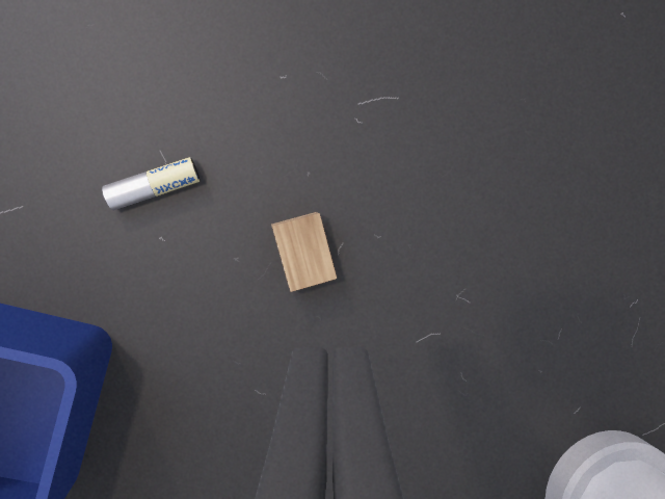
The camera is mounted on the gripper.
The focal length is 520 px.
Find the distance between the spot at pixel x=210, y=171 and the battery near x=151, y=184.
=> The straight-line distance between the spot at pixel x=210, y=171 and the battery near x=151, y=184 is 34 mm.
What's the range from the camera to the spot at pixel x=210, y=171?
=> The z-distance from the camera to the spot at pixel x=210, y=171 is 298 mm.
Estimate the distance that separates the block near x=303, y=251 and the spot at pixel x=483, y=158.
=> Going straight from the block near x=303, y=251 to the spot at pixel x=483, y=158 covers 128 mm.
Tell me the distance from the viewpoint to the battery near x=151, y=184.
=> The range from the camera to the battery near x=151, y=184 is 280 mm.
What's the length of the vector from the spot at pixel x=509, y=80 to the spot at pixel x=4, y=453?
=> The straight-line distance between the spot at pixel x=509, y=80 and the spot at pixel x=4, y=453 is 369 mm.
Need depth of the block near x=303, y=251 from the camera.
=> The block near x=303, y=251 lies at roughly 292 mm from the camera.
